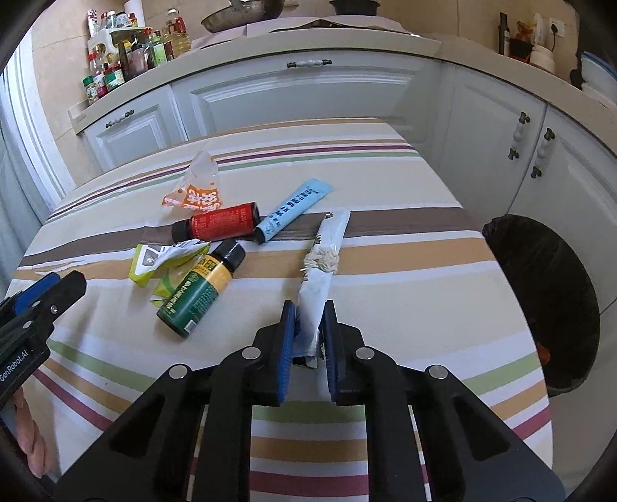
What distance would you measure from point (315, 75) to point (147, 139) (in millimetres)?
544

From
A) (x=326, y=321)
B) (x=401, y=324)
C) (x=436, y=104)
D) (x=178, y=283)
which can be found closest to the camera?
(x=326, y=321)

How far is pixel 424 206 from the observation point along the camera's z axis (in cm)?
18.7

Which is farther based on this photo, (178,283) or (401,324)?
(178,283)

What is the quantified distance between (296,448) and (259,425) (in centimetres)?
2.2

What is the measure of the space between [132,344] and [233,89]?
2.152 ft

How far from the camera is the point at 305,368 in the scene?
0.366 feet

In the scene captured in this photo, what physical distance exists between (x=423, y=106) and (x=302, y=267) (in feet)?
2.468

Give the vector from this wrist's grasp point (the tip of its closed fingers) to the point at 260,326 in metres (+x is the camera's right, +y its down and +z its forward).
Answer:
(-0.030, 0.008, 0.000)

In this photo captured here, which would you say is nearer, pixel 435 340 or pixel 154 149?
pixel 435 340

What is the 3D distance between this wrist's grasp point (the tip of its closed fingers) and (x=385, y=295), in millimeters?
46

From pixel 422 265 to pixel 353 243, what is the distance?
50mm

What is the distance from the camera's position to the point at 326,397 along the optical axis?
0.101 meters

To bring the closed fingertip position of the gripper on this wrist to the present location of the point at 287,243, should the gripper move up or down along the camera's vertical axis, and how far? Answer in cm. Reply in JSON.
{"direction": "up", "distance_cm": 4.1}

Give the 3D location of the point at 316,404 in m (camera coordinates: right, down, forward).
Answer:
(0.003, 0.076, 0.098)

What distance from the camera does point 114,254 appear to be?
181 millimetres

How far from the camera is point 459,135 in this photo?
1.778ft

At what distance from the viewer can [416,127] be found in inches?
26.17

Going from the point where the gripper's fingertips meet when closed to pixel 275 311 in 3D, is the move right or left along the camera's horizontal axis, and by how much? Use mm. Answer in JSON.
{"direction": "left", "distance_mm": 21}

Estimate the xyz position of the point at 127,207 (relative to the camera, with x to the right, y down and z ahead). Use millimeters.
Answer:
(-236, -54, 237)

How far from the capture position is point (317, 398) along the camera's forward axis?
101mm

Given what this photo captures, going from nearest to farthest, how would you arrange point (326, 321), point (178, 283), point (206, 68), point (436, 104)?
point (326, 321) < point (178, 283) < point (206, 68) < point (436, 104)

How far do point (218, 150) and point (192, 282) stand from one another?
24.6cm

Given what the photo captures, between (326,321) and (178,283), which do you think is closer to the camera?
(326,321)

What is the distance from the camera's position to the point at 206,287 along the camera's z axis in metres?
0.129

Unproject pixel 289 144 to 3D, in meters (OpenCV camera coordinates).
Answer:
(-0.026, -0.135, 0.287)

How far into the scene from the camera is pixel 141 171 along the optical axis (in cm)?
30.6
